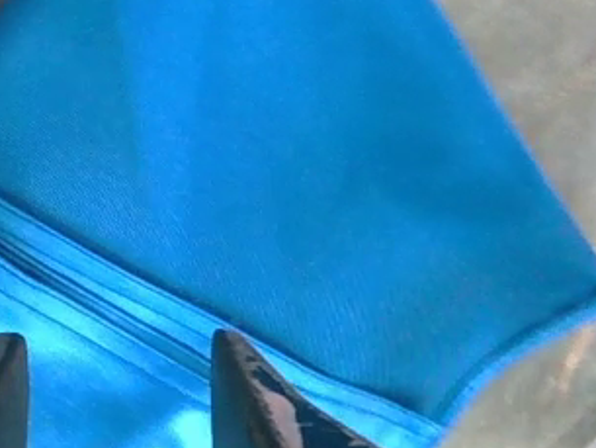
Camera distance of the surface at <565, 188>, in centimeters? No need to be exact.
32

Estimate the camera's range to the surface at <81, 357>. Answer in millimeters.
188

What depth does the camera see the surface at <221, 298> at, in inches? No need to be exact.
9

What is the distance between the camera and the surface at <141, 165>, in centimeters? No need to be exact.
18

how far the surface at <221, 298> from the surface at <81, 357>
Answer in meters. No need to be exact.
0.04

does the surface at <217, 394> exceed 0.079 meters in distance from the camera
Yes.

